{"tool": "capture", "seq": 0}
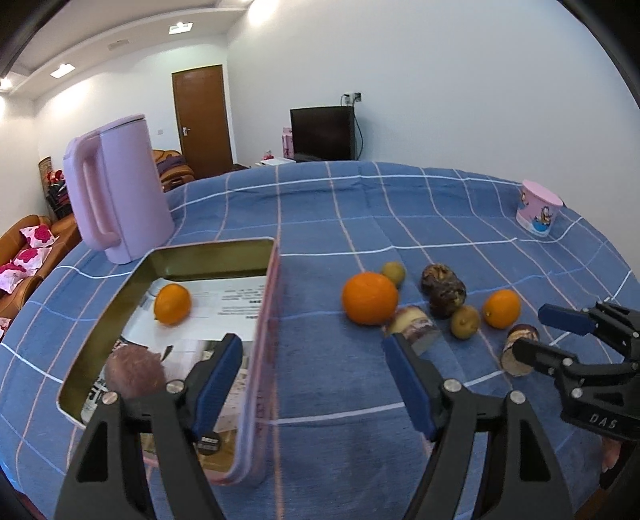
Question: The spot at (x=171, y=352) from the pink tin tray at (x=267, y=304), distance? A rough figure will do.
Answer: 10 cm

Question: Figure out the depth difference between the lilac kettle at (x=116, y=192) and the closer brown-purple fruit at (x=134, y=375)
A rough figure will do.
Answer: 14 cm

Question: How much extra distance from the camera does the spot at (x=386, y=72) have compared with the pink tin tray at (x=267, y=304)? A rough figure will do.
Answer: 90 cm

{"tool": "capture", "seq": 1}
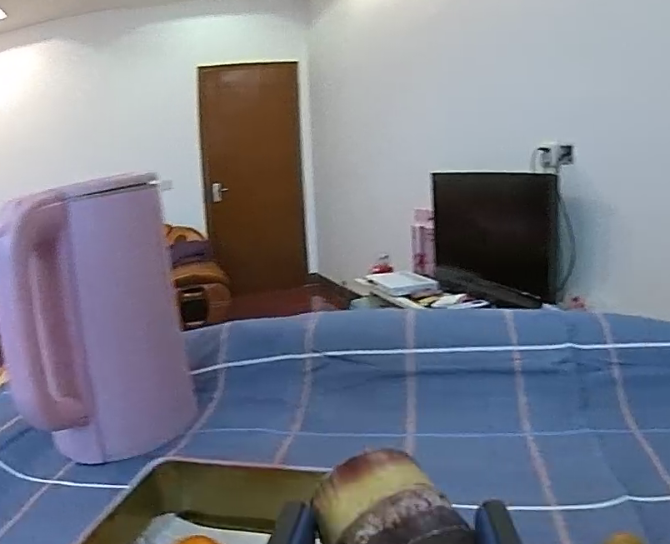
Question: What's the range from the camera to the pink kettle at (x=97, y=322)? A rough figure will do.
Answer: 34 cm

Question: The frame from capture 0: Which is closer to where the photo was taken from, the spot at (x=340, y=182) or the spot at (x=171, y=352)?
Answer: the spot at (x=171, y=352)

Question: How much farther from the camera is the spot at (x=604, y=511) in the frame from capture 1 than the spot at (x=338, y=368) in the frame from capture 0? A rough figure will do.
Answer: 8 cm

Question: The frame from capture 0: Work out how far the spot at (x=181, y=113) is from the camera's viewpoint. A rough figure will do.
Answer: 293 cm

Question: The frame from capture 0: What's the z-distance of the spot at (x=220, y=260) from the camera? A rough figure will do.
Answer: 24 cm

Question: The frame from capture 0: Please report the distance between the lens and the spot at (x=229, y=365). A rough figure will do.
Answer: 9 cm

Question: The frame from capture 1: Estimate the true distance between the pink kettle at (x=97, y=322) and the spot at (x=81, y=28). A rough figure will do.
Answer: 447 cm

